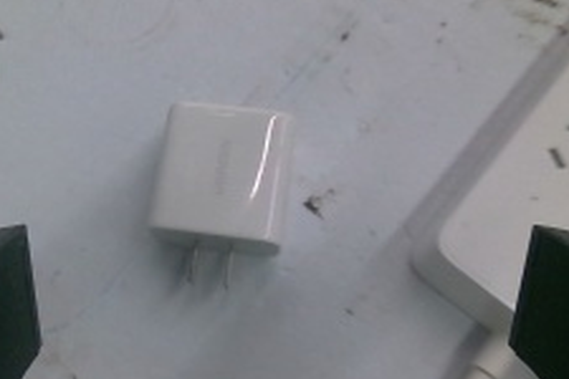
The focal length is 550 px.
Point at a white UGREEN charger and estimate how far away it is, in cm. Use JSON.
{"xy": [226, 155], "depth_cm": 19.0}
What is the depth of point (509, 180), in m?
0.182
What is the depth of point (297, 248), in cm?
20.9
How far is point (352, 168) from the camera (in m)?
0.215
